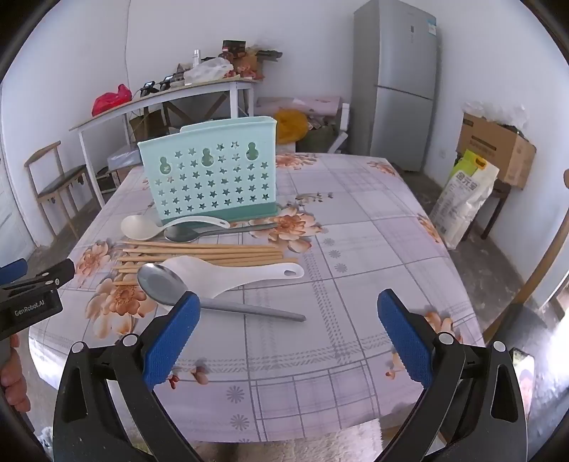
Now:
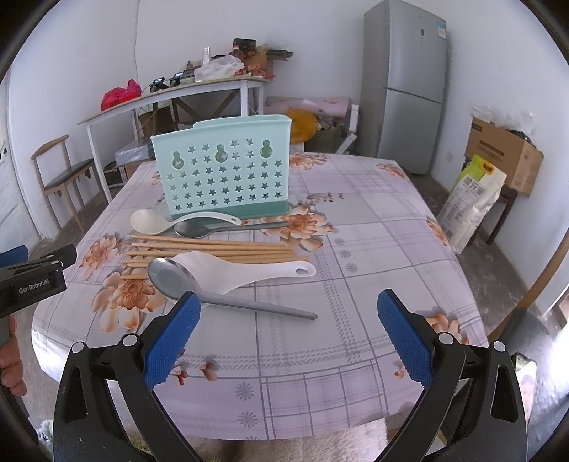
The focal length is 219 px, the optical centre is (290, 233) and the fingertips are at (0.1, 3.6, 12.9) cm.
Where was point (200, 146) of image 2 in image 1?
[186, 151]
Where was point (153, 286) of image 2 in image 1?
[143, 291]
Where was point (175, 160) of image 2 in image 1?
[163, 165]
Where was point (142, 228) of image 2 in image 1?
[133, 234]
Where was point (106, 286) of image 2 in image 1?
[99, 293]
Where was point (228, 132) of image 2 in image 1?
[214, 135]
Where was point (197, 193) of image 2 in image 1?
[185, 197]
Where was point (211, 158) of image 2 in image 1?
[198, 162]
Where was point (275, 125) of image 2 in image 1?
[260, 127]
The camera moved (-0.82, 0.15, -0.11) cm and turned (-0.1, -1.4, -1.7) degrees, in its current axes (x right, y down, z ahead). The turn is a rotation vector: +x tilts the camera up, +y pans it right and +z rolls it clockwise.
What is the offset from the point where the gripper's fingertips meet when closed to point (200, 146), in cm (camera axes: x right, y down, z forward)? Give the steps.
Match in image 1: (186, 151)
Lens distortion: too large to triangulate
Depth ~ 24.4 cm
Right of the camera ~ -11.5 cm
Down from the camera ~ -11.0 cm
From the fingertips = (right, down, depth) - fingertips = (-11.5, -11.0, 24.4) - (0.1, 3.6, 12.9) = (-11.6, -14.6, 11.5) cm
If I closed now, would that point be between the fingertips? no
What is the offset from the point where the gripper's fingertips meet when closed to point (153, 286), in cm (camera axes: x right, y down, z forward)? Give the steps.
Match in image 1: (143, 291)
Lens distortion: too large to triangulate
Depth ~ 21.5 cm
Right of the camera ~ -16.2 cm
Down from the camera ~ 6.2 cm
From the fingertips = (right, down, depth) - fingertips = (-16.2, 6.2, 21.5) - (0.1, 3.6, 12.9) = (-16.3, 2.6, 8.6) cm
If I closed now, would that point be between the fingertips? no
